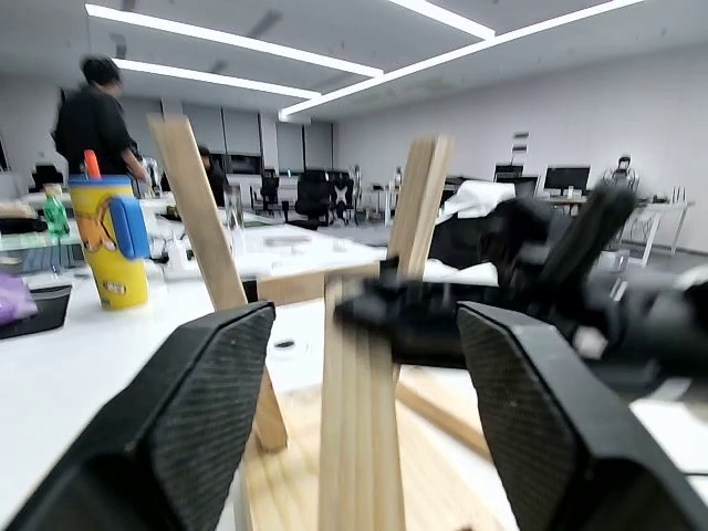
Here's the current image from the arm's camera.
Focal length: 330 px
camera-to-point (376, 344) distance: 123 millimetres
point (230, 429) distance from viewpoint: 74 millimetres
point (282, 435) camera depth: 239 millimetres
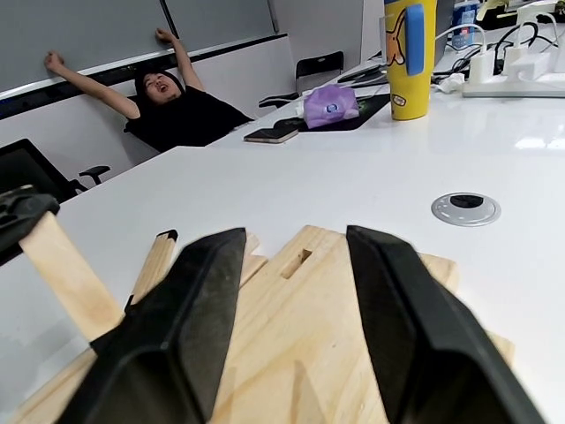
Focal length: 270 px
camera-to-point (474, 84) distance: 531 millimetres
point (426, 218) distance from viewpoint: 269 millimetres
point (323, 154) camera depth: 486 millimetres
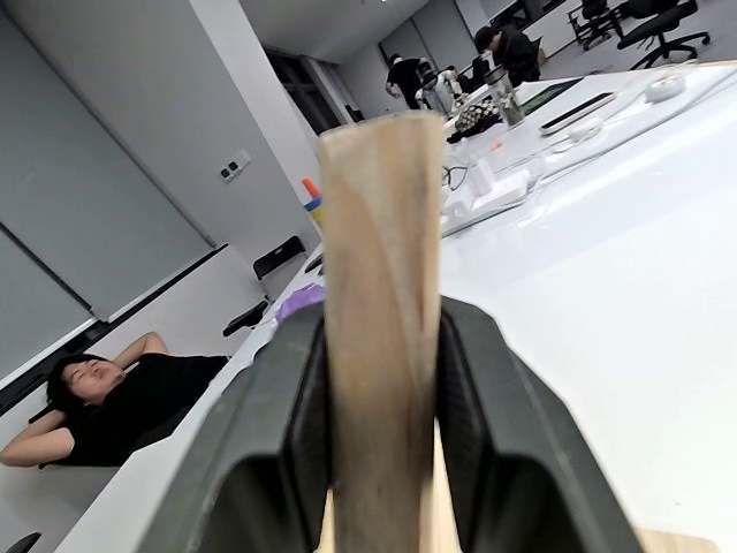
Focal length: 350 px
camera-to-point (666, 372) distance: 224 millimetres
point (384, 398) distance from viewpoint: 70 millimetres
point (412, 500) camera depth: 75 millimetres
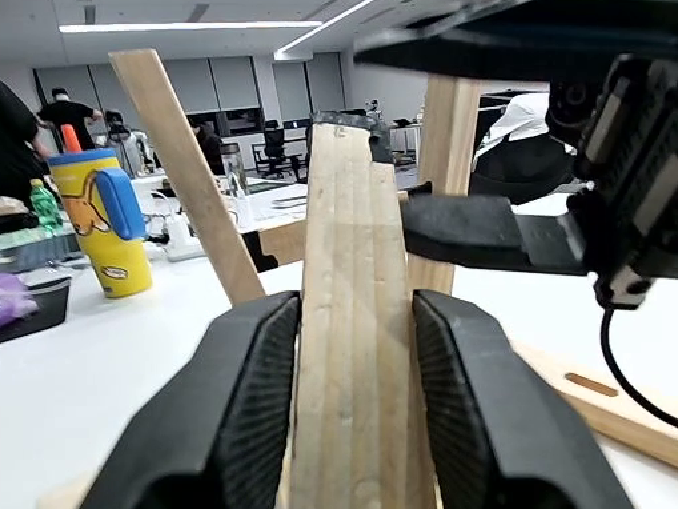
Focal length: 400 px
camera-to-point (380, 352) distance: 93 millimetres
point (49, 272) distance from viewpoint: 807 millimetres
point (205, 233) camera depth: 202 millimetres
